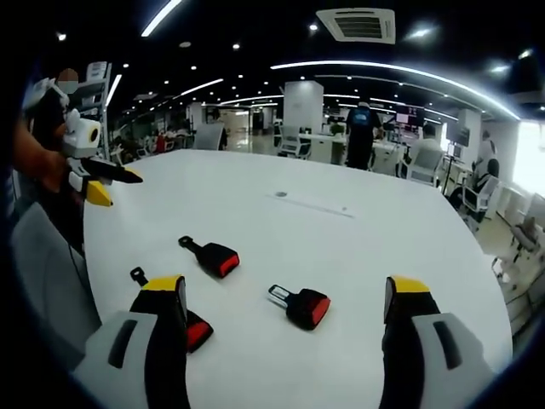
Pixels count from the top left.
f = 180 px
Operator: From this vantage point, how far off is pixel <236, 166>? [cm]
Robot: 101 centimetres.
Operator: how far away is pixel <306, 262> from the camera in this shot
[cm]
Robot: 32 centimetres.
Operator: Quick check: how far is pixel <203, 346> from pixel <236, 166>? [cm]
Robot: 94 centimetres.
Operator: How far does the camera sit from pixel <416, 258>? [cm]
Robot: 30 centimetres.
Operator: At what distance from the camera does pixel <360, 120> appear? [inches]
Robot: 92 inches.
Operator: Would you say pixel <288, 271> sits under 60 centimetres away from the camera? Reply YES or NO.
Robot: YES.
